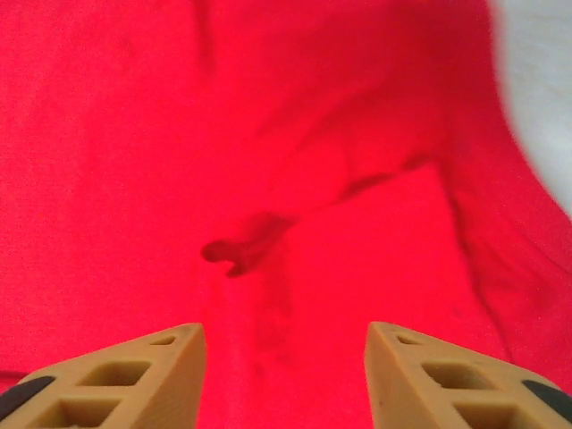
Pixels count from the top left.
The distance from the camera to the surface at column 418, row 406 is 6.0 centimeters.
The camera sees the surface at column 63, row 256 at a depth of 23.3 centimeters.
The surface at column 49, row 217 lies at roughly 23.3 centimeters from the camera.
